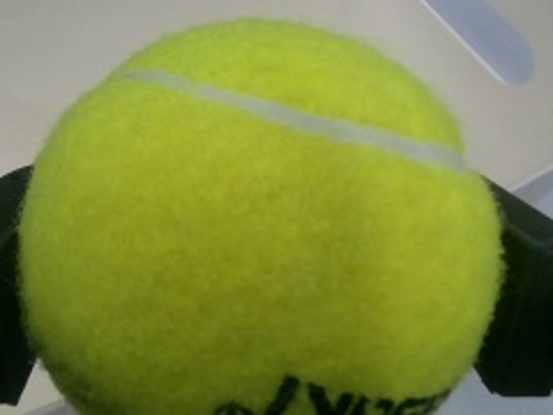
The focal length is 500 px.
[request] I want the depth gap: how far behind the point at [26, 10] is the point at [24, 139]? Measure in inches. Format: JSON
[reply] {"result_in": 2.0}
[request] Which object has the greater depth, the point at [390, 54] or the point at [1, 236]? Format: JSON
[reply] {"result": "point at [390, 54]"}
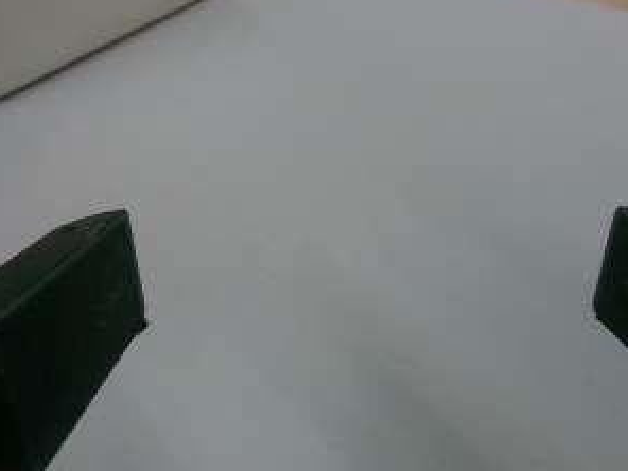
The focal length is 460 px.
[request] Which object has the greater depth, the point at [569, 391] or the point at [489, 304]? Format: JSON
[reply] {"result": "point at [489, 304]"}
